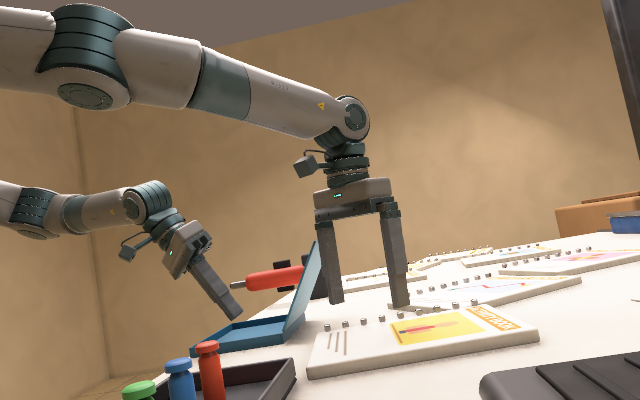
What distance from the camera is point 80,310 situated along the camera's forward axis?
428.3 cm

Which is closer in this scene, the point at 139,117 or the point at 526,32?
the point at 526,32

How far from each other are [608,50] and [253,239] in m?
3.491

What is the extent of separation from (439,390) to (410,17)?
4.383 metres

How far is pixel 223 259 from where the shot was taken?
4438 millimetres

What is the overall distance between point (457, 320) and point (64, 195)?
83.5 centimetres

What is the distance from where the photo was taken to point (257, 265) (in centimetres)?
439.1

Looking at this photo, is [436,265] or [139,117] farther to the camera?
[139,117]

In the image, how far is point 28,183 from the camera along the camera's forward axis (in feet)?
12.936

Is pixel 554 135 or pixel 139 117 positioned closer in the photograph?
pixel 554 135

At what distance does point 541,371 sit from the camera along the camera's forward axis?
335mm

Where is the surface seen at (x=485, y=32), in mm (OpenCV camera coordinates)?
(1462, -1480, 4256)

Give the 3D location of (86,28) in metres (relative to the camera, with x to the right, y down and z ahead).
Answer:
(-0.254, -0.187, 0.525)

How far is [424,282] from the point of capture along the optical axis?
4.178 ft

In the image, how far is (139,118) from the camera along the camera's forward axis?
464.4 cm

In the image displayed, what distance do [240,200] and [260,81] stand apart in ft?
12.799

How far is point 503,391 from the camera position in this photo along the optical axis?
32.7cm

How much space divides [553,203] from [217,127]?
120.52 inches

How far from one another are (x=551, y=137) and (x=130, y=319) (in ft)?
13.538

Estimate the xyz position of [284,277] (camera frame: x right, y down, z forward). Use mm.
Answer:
(-98, 215, 1334)

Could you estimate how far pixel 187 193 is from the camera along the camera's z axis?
4528 mm

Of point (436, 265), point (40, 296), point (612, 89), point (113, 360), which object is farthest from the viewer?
point (113, 360)

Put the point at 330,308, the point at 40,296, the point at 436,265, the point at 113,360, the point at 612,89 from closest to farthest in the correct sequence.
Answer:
the point at 330,308, the point at 436,265, the point at 40,296, the point at 612,89, the point at 113,360
